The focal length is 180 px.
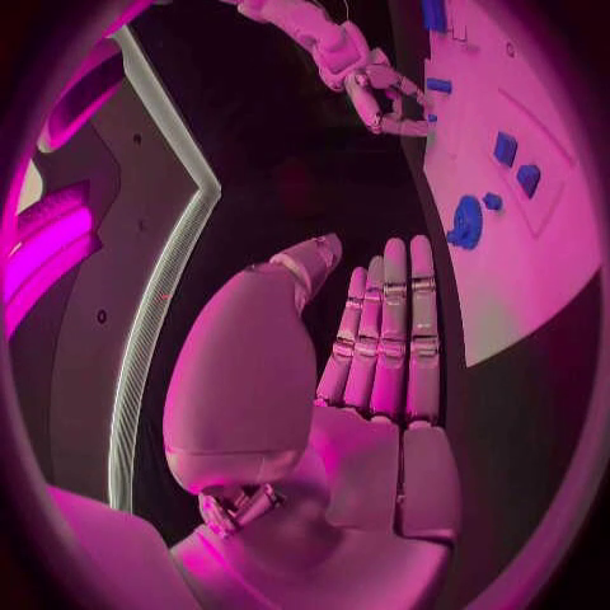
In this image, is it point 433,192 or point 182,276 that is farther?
point 182,276

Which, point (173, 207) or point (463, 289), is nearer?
point (463, 289)

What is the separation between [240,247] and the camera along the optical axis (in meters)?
1.016

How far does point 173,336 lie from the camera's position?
0.988m

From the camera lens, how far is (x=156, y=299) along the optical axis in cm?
101.5

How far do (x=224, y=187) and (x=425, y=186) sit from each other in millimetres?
1653

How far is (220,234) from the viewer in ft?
3.748

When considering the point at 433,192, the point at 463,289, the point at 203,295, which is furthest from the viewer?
the point at 203,295

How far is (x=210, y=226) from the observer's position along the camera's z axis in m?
1.234

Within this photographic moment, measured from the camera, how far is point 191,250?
1205 mm

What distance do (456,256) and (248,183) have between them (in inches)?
57.86

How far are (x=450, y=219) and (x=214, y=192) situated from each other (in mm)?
1663

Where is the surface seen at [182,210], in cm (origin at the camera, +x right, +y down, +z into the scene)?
(-103.5, -61.9, 113.8)

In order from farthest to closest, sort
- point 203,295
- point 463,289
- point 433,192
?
point 203,295, point 433,192, point 463,289

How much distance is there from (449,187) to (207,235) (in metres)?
1.454

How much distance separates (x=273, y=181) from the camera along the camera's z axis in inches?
44.36

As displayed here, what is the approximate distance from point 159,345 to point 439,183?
1628mm

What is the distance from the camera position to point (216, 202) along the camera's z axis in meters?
1.323

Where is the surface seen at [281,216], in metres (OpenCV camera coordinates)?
(-0.153, -0.412, 0.974)

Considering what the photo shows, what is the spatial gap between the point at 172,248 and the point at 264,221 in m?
0.799

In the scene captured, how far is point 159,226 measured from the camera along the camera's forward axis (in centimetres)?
102.1

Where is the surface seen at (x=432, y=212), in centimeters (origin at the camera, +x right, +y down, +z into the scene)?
(27.0, -15.7, 29.7)

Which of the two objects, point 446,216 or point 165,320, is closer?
point 446,216
